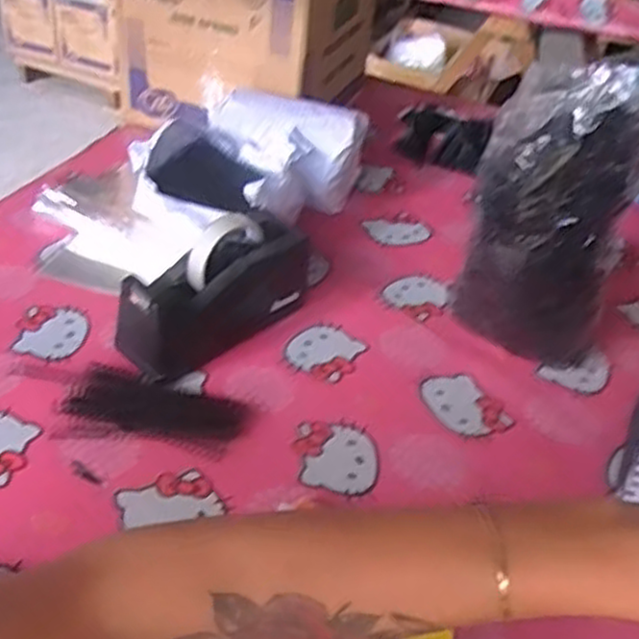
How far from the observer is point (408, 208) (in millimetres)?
1050

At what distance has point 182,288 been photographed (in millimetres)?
700

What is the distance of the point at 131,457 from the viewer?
0.633m

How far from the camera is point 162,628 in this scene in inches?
11.79

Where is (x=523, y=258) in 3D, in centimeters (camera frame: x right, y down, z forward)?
(18.4, -5.4, 70.8)

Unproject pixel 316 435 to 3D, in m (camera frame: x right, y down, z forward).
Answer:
(-0.003, 0.107, 0.685)

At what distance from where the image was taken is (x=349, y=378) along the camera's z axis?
2.475 feet

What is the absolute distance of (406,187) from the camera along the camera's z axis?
109.9cm

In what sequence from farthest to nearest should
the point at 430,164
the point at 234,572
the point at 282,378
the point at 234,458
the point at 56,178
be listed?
the point at 430,164
the point at 56,178
the point at 282,378
the point at 234,458
the point at 234,572

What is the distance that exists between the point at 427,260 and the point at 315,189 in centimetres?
16.6

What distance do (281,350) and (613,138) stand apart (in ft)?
1.159

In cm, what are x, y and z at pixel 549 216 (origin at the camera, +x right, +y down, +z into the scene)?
(19.6, -8.8, 67.4)

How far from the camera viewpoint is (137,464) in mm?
628

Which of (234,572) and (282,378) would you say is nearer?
(234,572)

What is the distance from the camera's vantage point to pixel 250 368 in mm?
742

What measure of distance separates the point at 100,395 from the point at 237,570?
0.408m

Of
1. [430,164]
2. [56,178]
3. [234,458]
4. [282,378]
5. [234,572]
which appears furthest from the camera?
[430,164]

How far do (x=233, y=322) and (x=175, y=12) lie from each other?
54.0 centimetres

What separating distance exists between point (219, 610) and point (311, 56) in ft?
2.854

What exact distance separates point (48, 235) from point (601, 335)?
2.141 feet

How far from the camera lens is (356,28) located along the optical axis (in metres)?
1.180

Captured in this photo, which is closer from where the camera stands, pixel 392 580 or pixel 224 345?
pixel 392 580

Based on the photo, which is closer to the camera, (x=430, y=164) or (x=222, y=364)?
(x=222, y=364)
